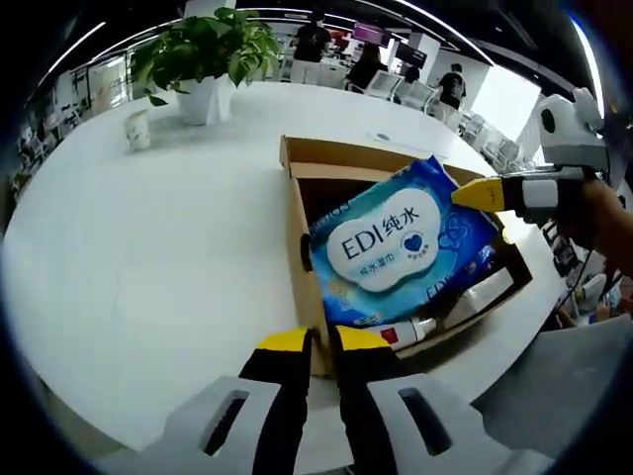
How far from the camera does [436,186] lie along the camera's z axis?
0.162m

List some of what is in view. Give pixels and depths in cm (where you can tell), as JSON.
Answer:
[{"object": "open shoe box", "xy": [307, 198]}, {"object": "white table", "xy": [148, 237], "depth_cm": 19.8}]

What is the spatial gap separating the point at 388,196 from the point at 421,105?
3637mm

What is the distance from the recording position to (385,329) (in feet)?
0.546

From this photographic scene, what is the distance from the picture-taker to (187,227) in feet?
0.730

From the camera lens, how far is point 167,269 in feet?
0.601

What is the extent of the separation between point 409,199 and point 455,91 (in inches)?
149.59

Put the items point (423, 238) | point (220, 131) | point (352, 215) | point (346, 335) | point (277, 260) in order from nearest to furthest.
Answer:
1. point (346, 335)
2. point (423, 238)
3. point (352, 215)
4. point (277, 260)
5. point (220, 131)

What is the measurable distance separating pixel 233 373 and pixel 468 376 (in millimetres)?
264

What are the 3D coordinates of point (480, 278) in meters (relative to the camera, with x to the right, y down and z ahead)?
(0.204, 0.056, 0.212)

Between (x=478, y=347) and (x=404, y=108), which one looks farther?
(x=404, y=108)

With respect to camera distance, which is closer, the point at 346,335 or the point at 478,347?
the point at 346,335

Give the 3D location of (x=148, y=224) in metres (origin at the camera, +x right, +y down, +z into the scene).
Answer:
(-0.237, -0.015, 0.210)

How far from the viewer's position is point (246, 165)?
318 millimetres

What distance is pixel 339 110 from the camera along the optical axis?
0.601 metres

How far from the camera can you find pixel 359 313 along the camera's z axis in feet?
0.554

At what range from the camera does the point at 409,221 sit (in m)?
0.168

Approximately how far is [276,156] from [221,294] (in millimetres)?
259
